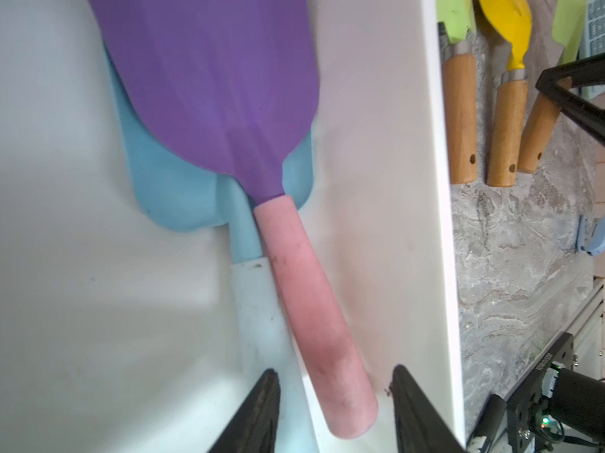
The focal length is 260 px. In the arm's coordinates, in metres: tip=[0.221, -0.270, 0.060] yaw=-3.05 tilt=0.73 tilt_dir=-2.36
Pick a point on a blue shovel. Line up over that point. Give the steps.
Blue shovel: at (166, 189)
Where the gripper would land: (336, 378)
Error right in the image ≈ -0.051 m
Error up in the image ≈ 0.066 m
Image right, in the arm's axes = (cos(yaw), sin(yaw)) = (cos(-3.05), sin(-3.05)) = (-0.996, -0.091)
Image up, in the arm's axes = (-sin(yaw), cos(yaw)) = (0.091, -0.996)
Move = error right × image right + error up × image up = -0.051 × (-0.996, -0.091) + 0.066 × (0.091, -0.996) = (0.057, -0.061) m
Target = tip + move = (0.221, -0.270) + (0.057, -0.061) = (0.278, -0.331) m
Distance to move = √(0.057² + (-0.061)²) = 0.083 m
Lined up already (within 0.02 m)? 0.083 ≥ 0.02, so no
